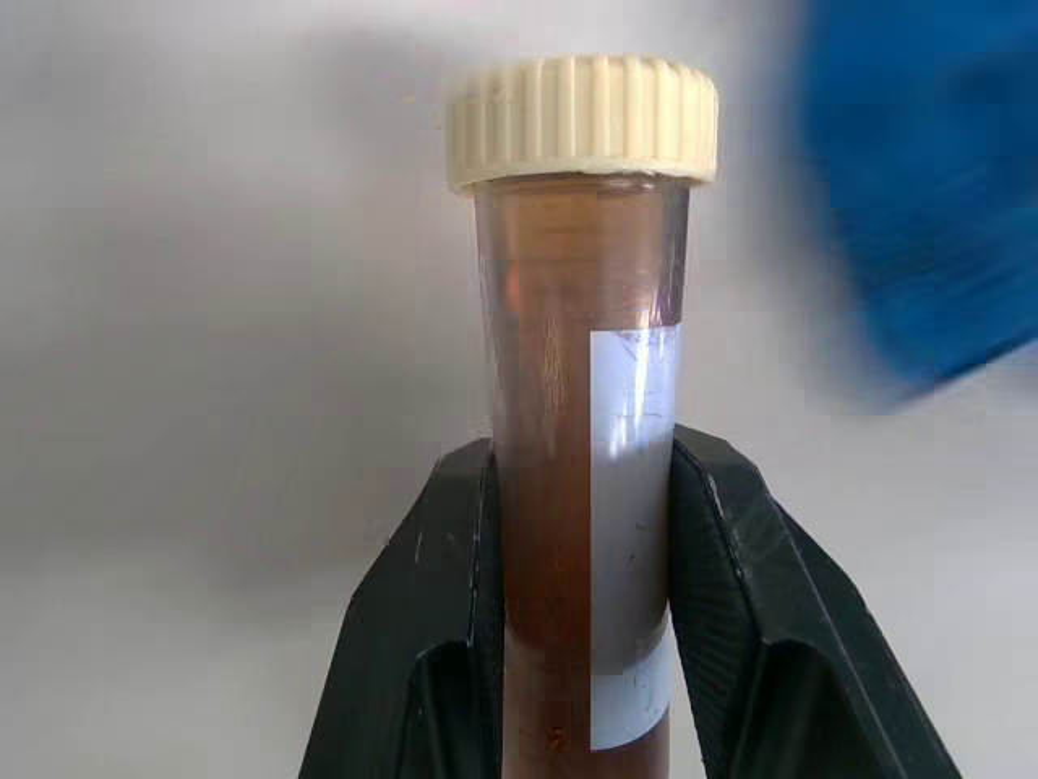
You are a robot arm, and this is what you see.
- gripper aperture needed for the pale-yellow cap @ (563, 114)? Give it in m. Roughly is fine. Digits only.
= 0.01
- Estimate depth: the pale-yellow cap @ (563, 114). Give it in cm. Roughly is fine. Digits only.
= 7
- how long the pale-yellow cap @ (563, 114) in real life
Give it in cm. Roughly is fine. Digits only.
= 3
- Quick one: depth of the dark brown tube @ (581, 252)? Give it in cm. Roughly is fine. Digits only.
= 7
